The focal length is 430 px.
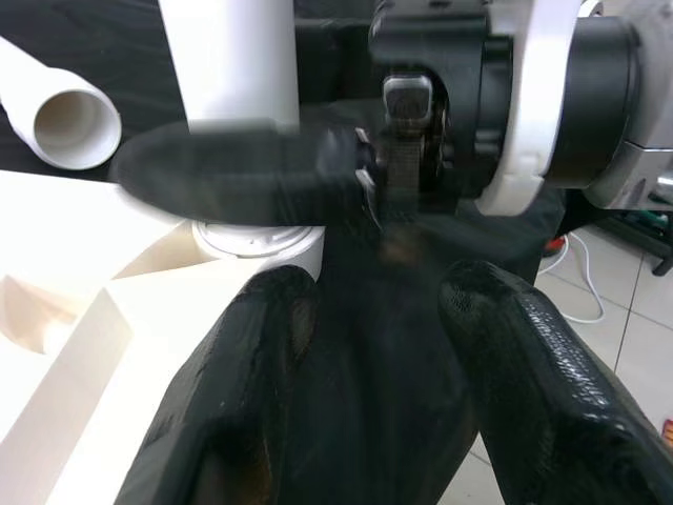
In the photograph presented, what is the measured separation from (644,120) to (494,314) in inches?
2.45

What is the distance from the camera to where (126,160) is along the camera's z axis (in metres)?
0.122

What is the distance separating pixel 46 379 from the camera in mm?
131

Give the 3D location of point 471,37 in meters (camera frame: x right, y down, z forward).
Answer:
(0.029, -0.046, 0.094)

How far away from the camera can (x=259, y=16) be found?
11.1 cm

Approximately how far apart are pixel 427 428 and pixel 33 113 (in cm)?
23.4

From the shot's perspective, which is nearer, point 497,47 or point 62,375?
point 497,47

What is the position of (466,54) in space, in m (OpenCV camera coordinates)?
(0.028, -0.042, 0.094)

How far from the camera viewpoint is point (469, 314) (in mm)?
82

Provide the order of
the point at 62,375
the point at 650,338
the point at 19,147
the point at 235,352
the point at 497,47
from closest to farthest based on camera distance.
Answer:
the point at 235,352
the point at 497,47
the point at 62,375
the point at 19,147
the point at 650,338

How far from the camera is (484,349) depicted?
75mm

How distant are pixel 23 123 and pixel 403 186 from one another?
8.25 inches

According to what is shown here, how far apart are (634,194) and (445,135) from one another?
5.1 centimetres

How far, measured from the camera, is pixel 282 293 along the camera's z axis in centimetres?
8.0

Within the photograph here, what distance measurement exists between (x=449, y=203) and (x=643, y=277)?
3.717ft

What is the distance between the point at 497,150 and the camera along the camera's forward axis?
0.326 feet

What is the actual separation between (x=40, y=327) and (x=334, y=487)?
0.447 ft

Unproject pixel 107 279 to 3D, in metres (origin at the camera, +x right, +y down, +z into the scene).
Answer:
(-0.091, 0.013, 0.165)

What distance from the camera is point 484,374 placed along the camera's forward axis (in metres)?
0.073

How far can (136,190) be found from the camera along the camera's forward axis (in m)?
0.127

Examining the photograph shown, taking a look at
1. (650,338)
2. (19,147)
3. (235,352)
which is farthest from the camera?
(650,338)

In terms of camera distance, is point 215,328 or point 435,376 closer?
point 215,328

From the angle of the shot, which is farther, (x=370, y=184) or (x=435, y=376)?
(x=435, y=376)
